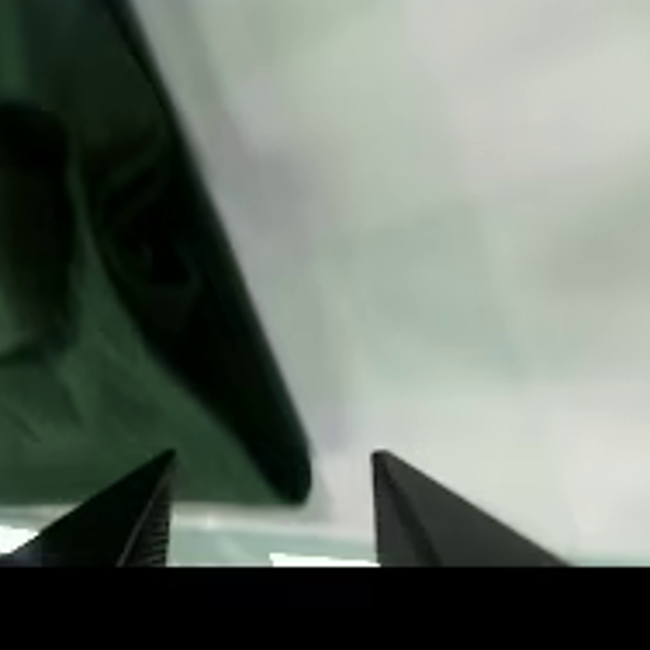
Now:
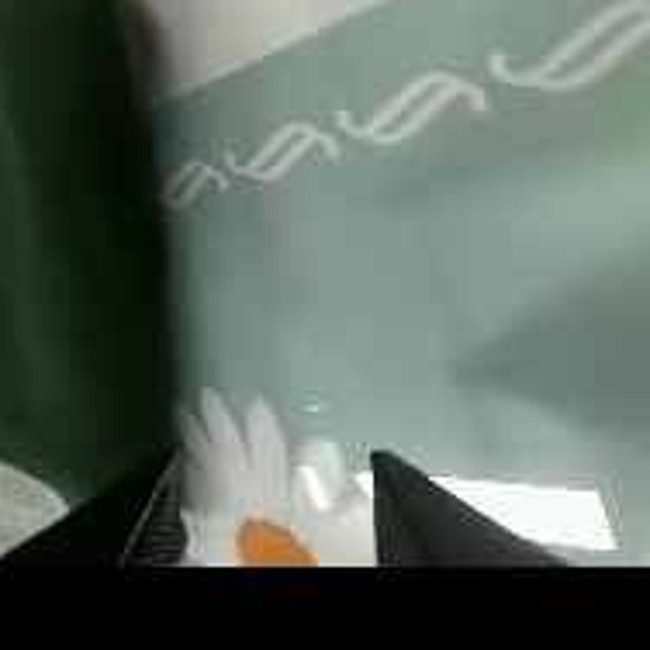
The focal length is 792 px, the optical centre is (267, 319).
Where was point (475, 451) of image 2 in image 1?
out of view
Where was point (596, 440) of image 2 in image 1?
out of view
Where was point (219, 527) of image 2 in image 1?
out of view
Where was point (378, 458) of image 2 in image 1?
on the gripper
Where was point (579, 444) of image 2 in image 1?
out of view
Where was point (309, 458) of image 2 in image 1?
out of view
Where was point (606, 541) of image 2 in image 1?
out of view
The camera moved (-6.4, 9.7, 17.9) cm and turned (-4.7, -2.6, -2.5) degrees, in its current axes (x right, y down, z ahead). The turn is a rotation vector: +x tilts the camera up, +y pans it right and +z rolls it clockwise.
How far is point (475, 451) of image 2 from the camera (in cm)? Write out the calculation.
Same point in image 1: out of view, so can't triangulate
Estimated depth ≈ 17.1 cm
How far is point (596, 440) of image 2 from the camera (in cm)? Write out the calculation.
Same point in image 1: out of view, so can't triangulate
Estimated depth ≈ 14.9 cm
